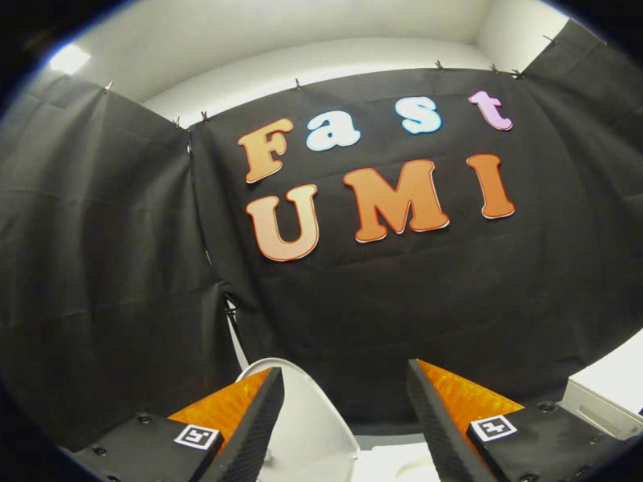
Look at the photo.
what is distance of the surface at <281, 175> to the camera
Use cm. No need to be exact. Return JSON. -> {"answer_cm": 119}
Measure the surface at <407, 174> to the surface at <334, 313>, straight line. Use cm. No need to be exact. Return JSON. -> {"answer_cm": 75}
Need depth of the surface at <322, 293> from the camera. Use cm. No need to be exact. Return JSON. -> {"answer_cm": 111}
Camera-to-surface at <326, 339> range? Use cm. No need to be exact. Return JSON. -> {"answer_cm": 112}
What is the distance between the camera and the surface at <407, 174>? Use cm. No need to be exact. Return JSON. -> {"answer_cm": 103}
